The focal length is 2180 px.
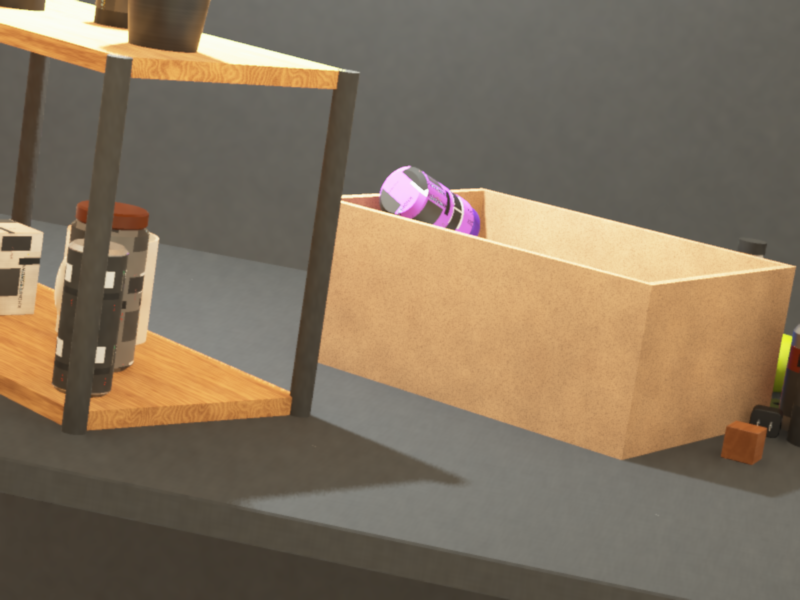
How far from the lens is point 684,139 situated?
2809 millimetres

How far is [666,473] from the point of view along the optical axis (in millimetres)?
2038

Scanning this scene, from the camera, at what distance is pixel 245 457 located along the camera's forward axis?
187.9cm

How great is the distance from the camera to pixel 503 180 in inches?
112.84

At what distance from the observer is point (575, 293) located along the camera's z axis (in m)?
2.079

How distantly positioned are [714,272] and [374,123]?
27.95 inches

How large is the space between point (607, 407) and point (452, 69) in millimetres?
895

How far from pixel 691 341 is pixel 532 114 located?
78.5 centimetres

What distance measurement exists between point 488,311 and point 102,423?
0.432m

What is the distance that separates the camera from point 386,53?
113.03 inches

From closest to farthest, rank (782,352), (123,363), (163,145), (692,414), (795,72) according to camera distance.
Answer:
(123,363)
(692,414)
(782,352)
(795,72)
(163,145)

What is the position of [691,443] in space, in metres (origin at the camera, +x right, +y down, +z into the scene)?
(0.289, 0.142, 2.168)

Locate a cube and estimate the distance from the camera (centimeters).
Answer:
(743,442), 211.8 centimeters

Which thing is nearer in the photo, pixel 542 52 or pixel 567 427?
pixel 567 427

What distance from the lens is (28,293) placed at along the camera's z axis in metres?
2.205

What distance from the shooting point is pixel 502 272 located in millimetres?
2127

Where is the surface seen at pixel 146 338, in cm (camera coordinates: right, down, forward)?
(-25.4, 3.9, 218.7)
